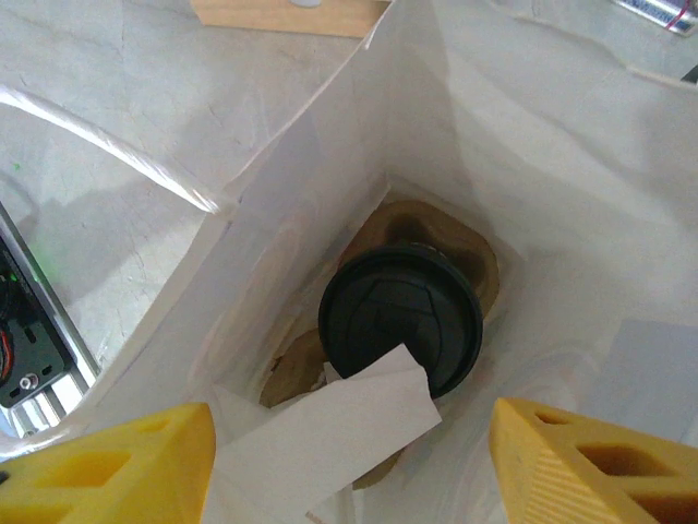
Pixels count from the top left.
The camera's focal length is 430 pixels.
What horizontal-and-vertical displacement aligns the gripper with the folded white paper near column 327, row 437? (in centimetres) Roughly is fine. -> 1 cm to the left and 8 cm down.
What horizontal-and-vertical displacement aligns the gripper with the bag near column 327, row 153? (in centimetres) Roughly is fine. -> 1 cm to the left and 4 cm up.
Sideways distance, fingertips to the brown carrier near column 485, row 262? (in centimetres) Roughly is fine. -> 10 cm to the right.
Looking down the gripper's axis, how far ahead of the tips is the bag near column 327, row 153? (in centimetres) Roughly is fine. -> 8 cm.
